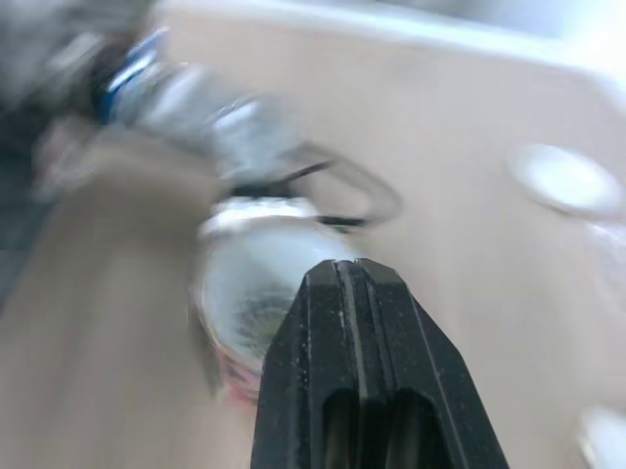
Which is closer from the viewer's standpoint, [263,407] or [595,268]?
[263,407]

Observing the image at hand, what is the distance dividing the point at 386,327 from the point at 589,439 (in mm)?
303

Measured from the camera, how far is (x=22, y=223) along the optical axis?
31.0 cm

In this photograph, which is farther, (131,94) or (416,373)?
(131,94)

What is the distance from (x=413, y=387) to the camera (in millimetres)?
57

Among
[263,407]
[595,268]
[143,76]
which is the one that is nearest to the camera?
[263,407]

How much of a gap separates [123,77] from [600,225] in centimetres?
48.4

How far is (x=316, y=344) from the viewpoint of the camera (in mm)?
62

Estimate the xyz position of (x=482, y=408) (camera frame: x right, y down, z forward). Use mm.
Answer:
(26, 26, 57)

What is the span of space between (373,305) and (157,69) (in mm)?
275

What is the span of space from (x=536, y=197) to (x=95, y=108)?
44.5cm

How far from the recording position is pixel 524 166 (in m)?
0.46

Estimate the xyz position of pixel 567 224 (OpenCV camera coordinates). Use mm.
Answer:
(283, -11, 421)

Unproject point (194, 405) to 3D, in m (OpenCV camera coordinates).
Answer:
(-0.077, 0.111, 0.247)

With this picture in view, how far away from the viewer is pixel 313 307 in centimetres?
6.9

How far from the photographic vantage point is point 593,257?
0.39 meters

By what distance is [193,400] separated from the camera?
0.817ft

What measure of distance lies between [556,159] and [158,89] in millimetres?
472

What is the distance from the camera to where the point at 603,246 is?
39.8 centimetres

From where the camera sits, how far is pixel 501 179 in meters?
0.45

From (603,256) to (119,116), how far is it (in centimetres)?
47.1

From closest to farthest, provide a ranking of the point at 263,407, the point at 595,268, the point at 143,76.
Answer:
1. the point at 263,407
2. the point at 143,76
3. the point at 595,268

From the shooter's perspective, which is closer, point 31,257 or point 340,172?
point 31,257
